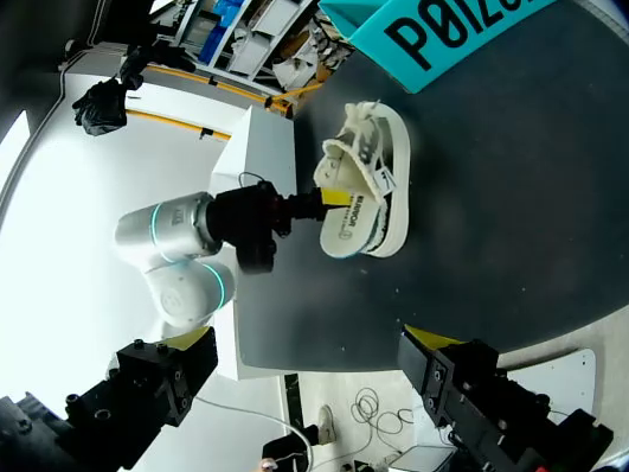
Prompt: Pixel (301, 404) closer than the shoe at (366, 192)? (yes/no)
Response: No

Prompt: So how far away from us is pixel (178, 237) in this picture?
Response: 0.310 m

Prompt: Need depth of pixel (218, 410) from the camera.
Response: 1.311 m

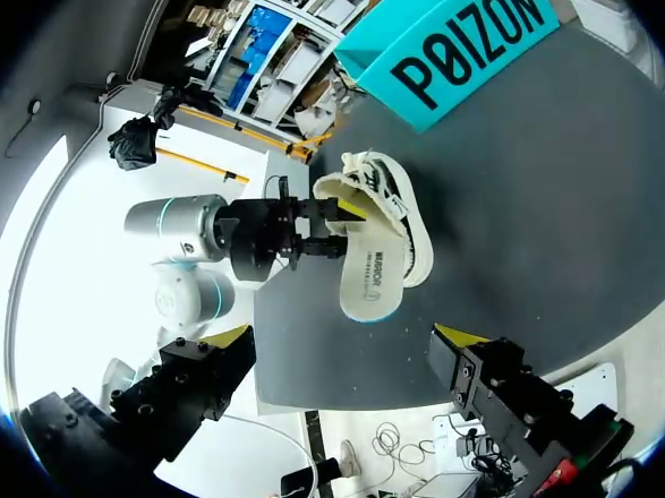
Prompt: Pixel (292, 381) closer than the shoe at (371, 266)? (yes/no)
Response: No

Prompt: So how far away from us is pixel (393, 426) in this picture?
Response: 1.009 m

Prompt: Need depth of pixel (525, 312) from the camera.
Response: 0.183 m

